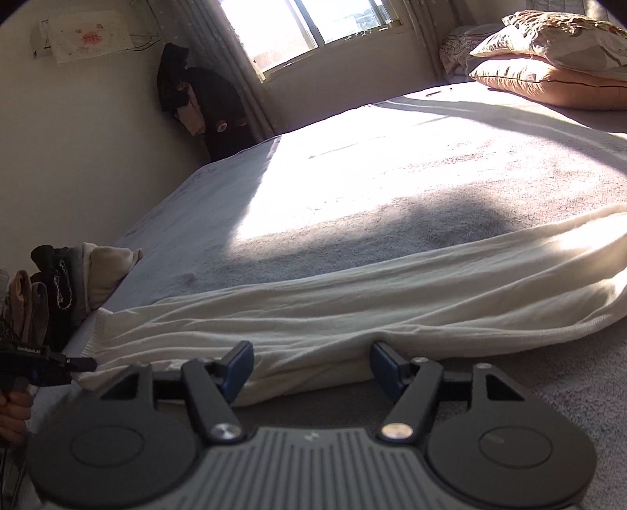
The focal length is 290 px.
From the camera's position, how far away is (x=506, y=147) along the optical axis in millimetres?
314

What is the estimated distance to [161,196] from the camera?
196.0 cm

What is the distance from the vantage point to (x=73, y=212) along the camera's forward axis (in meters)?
1.304

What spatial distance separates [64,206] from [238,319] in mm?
1814

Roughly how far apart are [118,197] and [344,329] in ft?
6.681

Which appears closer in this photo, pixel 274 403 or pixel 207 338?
pixel 274 403

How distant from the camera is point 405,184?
0.344 m

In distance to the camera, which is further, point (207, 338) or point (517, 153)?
point (517, 153)

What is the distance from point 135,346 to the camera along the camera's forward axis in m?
0.238

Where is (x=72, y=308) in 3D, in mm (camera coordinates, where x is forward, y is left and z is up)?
(477, 524, -72)

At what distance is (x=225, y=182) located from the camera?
954 mm

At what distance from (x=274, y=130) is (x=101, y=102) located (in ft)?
4.830

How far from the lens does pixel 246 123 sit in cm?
214.9

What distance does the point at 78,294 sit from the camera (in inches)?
19.44

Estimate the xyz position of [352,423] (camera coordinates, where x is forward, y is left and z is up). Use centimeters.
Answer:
(13.3, -2.0, -7.4)

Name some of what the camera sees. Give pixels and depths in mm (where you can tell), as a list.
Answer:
- window (310, 28)
- cream garment (352, 299): 212 mm

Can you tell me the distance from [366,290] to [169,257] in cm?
45.3

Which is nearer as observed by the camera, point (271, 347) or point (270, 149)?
point (271, 347)
